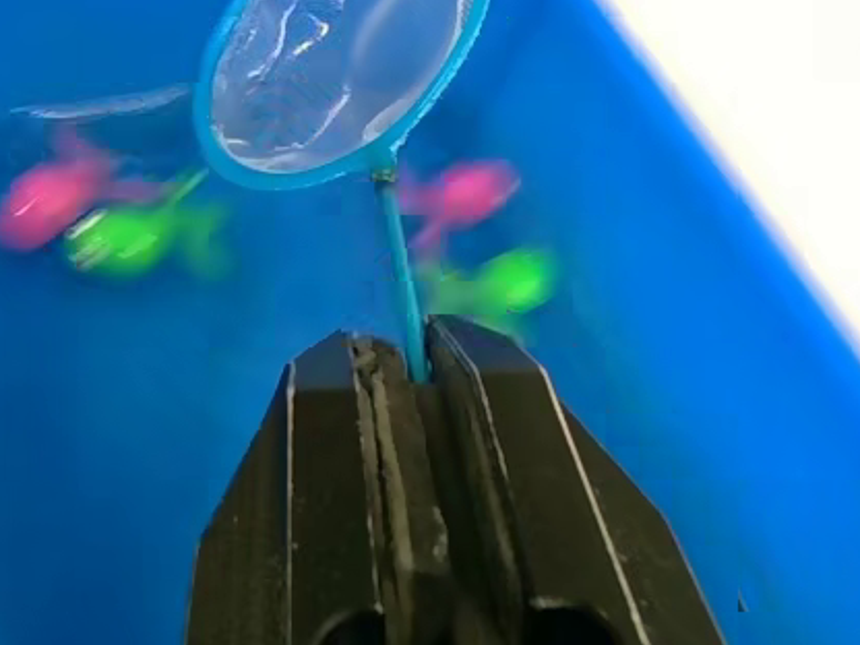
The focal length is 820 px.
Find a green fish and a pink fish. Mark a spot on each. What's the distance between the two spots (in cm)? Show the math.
Green fish: pixel (123, 242), depth: about 21.0 cm
Pink fish: pixel (468, 191), depth: about 23.8 cm
Gap across the image: about 9.5 cm
Depth gap = 23.8 - 21.0 = 2.8 cm
Straight-line distance = sqrt(gap across the image^2 + depth gap^2) = sqrt(9.5^2 + 2.8^2) = 9.9 cm
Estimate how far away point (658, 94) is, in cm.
19.7
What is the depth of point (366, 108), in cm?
17.1
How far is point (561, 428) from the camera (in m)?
0.069
